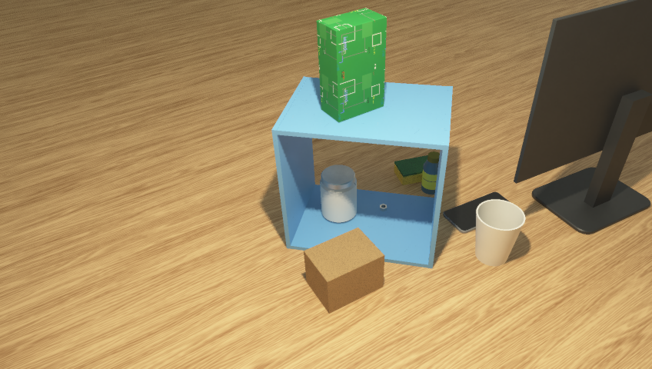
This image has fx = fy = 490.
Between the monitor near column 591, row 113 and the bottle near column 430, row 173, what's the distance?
354 millimeters
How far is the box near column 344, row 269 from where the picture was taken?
888 millimeters
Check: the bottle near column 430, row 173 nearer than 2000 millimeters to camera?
yes
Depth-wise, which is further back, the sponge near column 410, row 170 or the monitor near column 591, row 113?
the sponge
